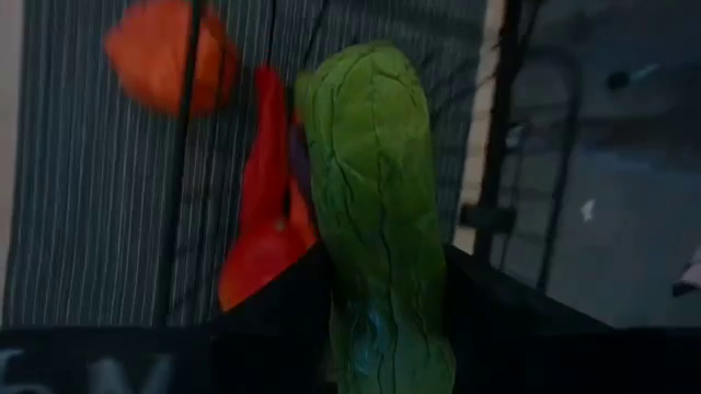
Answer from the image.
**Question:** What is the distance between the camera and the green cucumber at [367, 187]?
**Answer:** I'd estimate 84 millimetres.

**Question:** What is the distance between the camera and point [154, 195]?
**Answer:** I'd estimate 277 millimetres.

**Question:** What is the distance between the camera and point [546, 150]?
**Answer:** I'd estimate 366 millimetres.

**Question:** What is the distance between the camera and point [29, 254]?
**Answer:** I'd estimate 260 millimetres.

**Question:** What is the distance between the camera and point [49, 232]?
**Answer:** I'd estimate 262 millimetres.

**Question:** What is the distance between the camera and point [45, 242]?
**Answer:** I'd estimate 262 millimetres.

